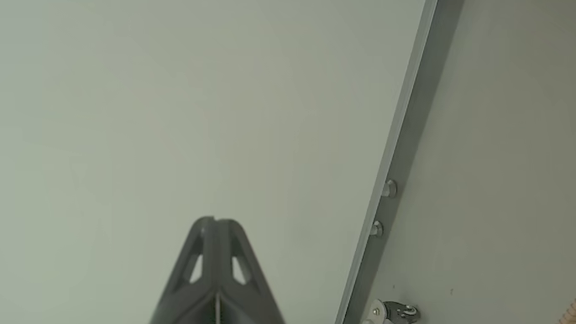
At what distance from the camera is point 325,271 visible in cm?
86.4

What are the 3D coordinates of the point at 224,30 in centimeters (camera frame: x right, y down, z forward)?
(-9.1, -18.7, 59.6)

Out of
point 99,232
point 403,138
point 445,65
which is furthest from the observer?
point 403,138

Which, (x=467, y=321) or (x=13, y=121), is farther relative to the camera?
(x=467, y=321)

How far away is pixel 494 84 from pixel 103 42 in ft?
1.786

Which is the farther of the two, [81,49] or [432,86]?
[432,86]

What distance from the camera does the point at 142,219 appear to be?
0.689 meters

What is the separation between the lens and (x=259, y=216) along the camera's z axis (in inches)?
29.81

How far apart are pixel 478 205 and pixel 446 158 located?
10.2cm

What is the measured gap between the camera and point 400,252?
0.852 meters

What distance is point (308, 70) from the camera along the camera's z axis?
0.658 meters

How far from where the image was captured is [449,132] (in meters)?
0.728

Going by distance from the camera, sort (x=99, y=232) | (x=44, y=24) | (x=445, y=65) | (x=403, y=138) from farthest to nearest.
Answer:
(x=403, y=138) > (x=445, y=65) > (x=99, y=232) > (x=44, y=24)

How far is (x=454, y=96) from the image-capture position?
2.343ft

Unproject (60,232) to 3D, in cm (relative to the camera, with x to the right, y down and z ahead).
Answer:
(-39.0, 11.9, 64.6)

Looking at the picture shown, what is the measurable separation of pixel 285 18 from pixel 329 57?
0.091m

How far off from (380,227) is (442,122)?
262 millimetres

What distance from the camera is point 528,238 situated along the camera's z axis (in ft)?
1.895

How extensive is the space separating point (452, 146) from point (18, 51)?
0.668 m

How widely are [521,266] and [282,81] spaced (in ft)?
1.341

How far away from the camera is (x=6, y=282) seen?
2.130 ft

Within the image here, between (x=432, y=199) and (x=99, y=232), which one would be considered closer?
(x=99, y=232)

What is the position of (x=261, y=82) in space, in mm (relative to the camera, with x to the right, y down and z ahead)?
(-42, -121, 646)
